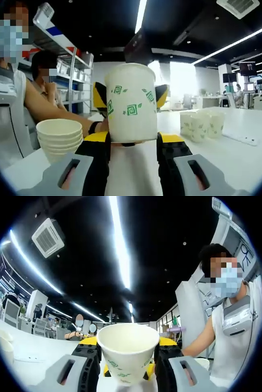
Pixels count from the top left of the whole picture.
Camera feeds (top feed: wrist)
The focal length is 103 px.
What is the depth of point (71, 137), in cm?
9.2
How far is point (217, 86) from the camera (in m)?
4.816
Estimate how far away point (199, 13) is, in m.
1.658
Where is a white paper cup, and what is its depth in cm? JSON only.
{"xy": [131, 102], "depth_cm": 10.2}
